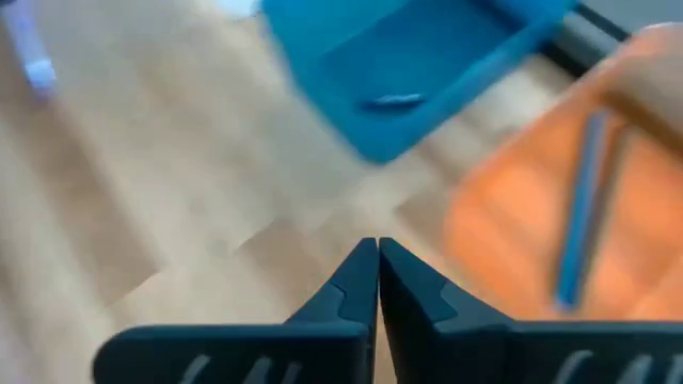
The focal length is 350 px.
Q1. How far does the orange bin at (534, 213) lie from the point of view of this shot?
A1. 229 millimetres.

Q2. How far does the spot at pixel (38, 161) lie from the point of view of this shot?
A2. 241 millimetres.

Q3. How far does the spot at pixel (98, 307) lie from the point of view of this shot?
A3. 205 millimetres.

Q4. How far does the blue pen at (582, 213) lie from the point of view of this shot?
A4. 227 millimetres.

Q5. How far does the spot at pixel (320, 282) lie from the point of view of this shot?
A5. 212 millimetres.

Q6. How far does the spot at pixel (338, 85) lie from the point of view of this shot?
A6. 265 millimetres.

